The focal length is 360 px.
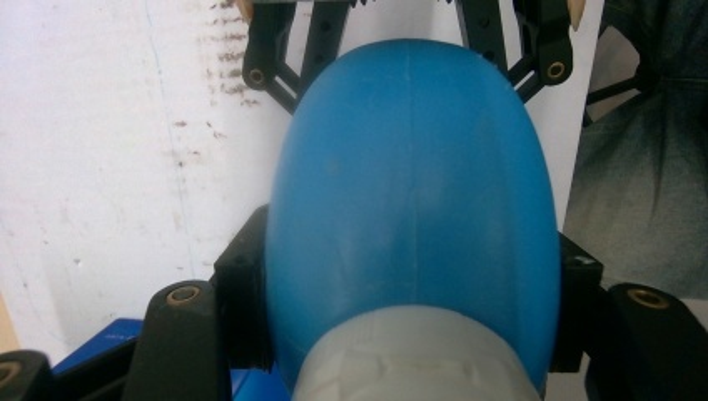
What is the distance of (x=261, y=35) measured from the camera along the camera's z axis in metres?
0.113

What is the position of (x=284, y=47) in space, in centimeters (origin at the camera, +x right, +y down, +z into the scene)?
(-2.3, -5.2, 12.3)

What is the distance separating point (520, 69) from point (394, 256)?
89 mm

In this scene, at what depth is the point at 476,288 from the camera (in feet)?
0.205

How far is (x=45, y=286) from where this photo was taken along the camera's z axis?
13.42 inches

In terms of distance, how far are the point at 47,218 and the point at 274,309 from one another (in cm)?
35.4

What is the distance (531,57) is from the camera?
114mm

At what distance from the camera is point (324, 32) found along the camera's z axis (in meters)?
0.111

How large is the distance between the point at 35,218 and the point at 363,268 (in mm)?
381

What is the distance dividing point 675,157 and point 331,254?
43.6 cm

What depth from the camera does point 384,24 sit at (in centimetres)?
23.8

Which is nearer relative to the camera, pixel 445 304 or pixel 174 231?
pixel 445 304

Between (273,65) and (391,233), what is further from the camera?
(273,65)

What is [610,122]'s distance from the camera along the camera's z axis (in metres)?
0.413

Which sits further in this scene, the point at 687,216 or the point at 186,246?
the point at 687,216

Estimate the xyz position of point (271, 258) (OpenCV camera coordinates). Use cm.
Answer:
(-1.7, 1.2, 7.3)

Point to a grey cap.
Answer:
(413, 365)

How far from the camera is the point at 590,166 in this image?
0.390 meters
